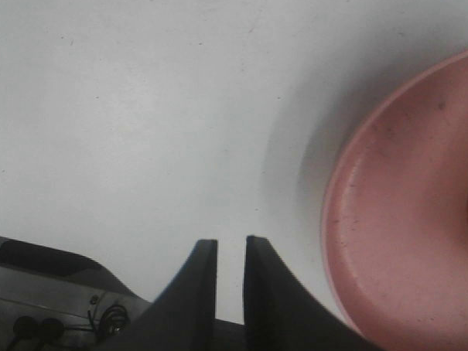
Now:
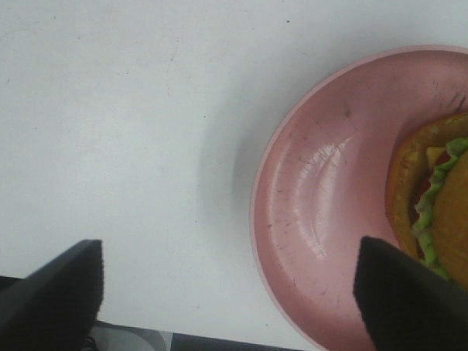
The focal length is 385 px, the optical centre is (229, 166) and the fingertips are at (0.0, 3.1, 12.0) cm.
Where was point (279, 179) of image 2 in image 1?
[354, 172]
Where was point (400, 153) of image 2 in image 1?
out of view
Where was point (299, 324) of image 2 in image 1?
[355, 321]
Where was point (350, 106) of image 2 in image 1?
[445, 97]
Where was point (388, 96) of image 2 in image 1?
out of view
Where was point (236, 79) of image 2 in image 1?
[320, 57]
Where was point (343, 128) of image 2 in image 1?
[433, 122]
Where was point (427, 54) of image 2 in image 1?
out of view
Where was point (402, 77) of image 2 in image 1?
out of view
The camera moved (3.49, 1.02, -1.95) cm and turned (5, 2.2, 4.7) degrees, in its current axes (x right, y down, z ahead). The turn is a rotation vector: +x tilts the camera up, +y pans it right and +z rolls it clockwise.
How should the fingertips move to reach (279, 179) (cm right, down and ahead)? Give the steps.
Same point in image 1: (354, 172)
Lens distortion: small
Corrected for the turn = (354, 172) rotated by (-5, -2.2, -4.7) degrees = (340, 196)
Parallax in x = 340 - 279 = 61 px
Pixels from centre = 340 - 229 = 111 px
Depth = (focal length · move right - pixels from centre · move ahead) / parallax = (385 · 3.49 - 111 · (-1.95)) / 61 = (1343.65 - (-216.45)) / 61 = 1560.1 / 61 = 25.6 cm
Right of the camera = (x - centre x) · depth / focal length = (279 - 229) · 25.6 / 385 = 3.3 cm
Down from the camera = (y - centre y) · depth / focal length = (179 - 166) · 25.6 / 385 = 0.9 cm
Offset = (right, down, depth) - fingertips = (3.3, 0.9, 25.6) - (0.0, 3.1, 12.0) = (3.3, -2.2, 13.6) cm
Between the fingers? no
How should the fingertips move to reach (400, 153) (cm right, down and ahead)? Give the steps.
Same point in image 1: out of view, so can't triangulate
Estimated depth ≈ 24.0 cm
Right of the camera ≈ 10.5 cm
Down from the camera ≈ -0.8 cm
Offset = (right, down, depth) - fingertips = (10.5, -0.8, 24.0) - (0.0, 3.1, 12.0) = (10.5, -3.9, 12.0) cm
Between the fingers? no
